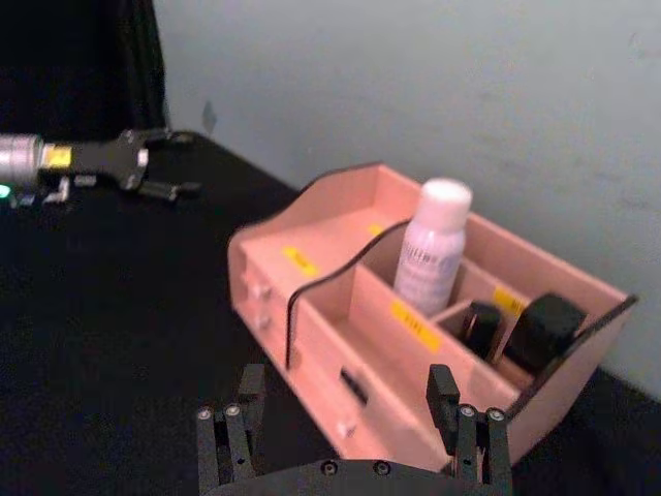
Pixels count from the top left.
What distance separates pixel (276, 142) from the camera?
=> Looks like 723 millimetres.
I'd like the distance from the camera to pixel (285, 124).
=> Its depth is about 685 millimetres.
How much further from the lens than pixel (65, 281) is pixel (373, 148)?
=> Pixel (373, 148) sits 101 millimetres further back.
